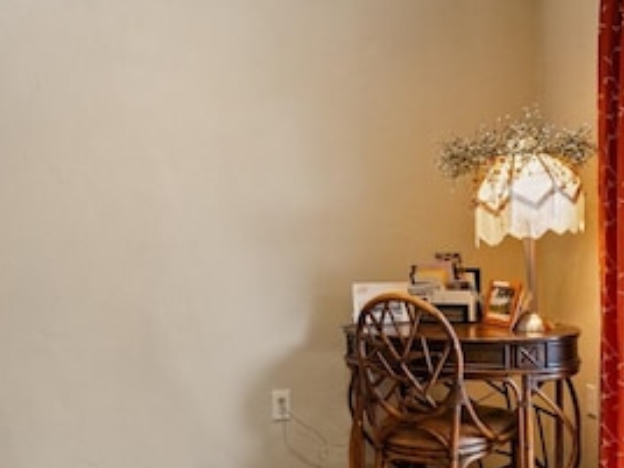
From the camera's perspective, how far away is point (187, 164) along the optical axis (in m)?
3.40

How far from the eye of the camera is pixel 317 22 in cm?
350

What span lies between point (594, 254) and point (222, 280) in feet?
4.81

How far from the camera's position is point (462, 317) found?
3033mm

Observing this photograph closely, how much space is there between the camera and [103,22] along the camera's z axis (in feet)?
11.0

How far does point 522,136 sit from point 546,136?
9 centimetres

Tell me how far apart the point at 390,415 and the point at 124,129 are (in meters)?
1.49

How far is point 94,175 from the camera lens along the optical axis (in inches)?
132

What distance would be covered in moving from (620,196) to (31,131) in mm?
2135

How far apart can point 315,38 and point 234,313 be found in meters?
1.16

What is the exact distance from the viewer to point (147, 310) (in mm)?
3360

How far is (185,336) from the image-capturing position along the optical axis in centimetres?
338

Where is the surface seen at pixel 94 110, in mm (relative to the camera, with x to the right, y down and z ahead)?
(-784, -455, 3351)

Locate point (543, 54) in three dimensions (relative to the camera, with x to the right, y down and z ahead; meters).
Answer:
(1.02, -0.79, 3.57)

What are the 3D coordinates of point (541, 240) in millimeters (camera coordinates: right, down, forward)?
(995, 28, 3509)

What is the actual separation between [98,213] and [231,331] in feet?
2.17

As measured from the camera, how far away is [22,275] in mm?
3292

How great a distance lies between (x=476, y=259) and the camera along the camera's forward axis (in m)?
3.59
